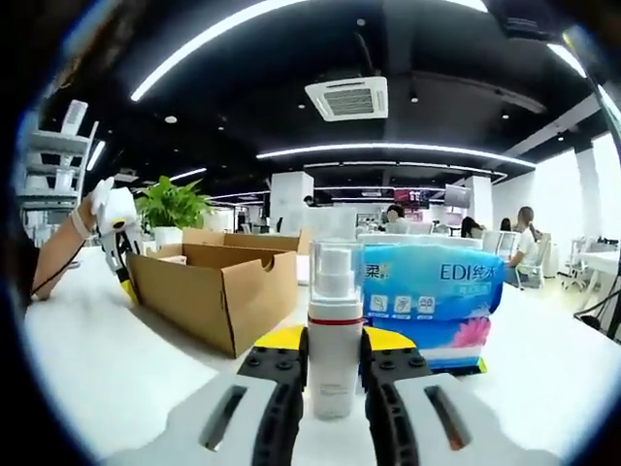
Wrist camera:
Operator: Find the distance between the surface at (338, 70) and the camera.
Robot: 1.75 m
Operator: Find the distance between the surface at (306, 62) and the camera.
Robot: 1.62 m
Operator: Find the distance between the surface at (455, 178) and the camera.
Robot: 4.50 m
Operator: Find the distance between the surface at (231, 98) and the camera.
Robot: 2.11 m
